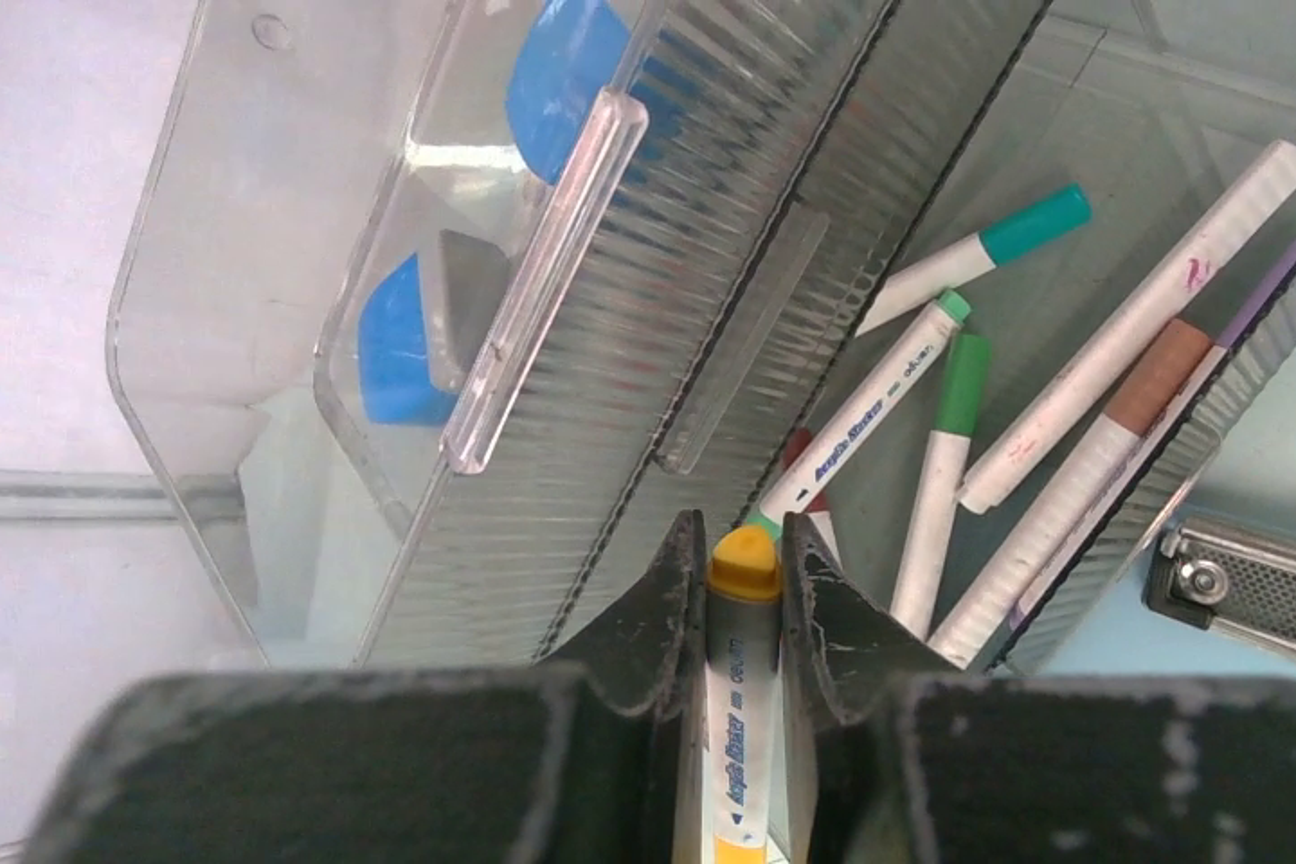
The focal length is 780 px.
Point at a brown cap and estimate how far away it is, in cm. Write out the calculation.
Location: (1172, 359)
Opposite edges: (1121, 424), (1194, 328)
Apparent size = √((1194 − 1121)² + (424 − 328)²) = 121 px
Physical size ≈ 3.0 cm
Depth = focal length × physical size ÷ apparent size = 780 × 3.0 ÷ 121 = 19.3 cm
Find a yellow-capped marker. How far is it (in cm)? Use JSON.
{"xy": [742, 567], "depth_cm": 11.0}
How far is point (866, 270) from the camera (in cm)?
19.7
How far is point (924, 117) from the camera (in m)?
0.178
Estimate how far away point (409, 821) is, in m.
0.030
